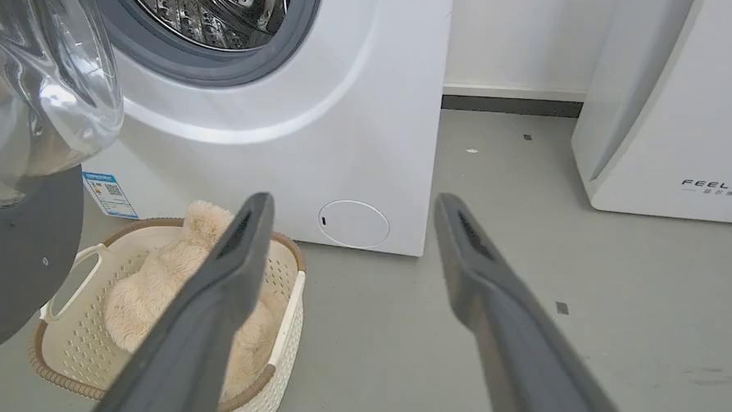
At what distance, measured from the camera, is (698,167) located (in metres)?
0.647

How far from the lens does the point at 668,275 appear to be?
0.668m

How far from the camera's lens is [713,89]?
0.549m

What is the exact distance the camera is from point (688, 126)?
596 mm

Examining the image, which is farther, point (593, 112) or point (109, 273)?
point (593, 112)

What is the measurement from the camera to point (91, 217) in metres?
0.761

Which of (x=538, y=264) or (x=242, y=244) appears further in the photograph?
(x=538, y=264)

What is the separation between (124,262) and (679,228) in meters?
0.920

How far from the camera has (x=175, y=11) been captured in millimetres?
711

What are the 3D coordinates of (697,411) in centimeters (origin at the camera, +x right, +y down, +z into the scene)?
(41.6, 25.9, 52.4)

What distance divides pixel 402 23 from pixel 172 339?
40.2cm

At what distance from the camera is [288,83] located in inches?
19.59

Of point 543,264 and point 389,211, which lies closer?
point 389,211

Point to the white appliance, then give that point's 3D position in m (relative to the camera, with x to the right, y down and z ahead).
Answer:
(692,95), at (0.452, -0.154, 0.561)

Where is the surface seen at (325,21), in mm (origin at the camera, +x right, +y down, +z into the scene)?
(-46, -206, 436)

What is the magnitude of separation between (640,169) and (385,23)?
0.520 meters

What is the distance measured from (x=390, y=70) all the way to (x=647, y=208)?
575mm

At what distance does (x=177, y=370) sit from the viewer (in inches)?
2.54
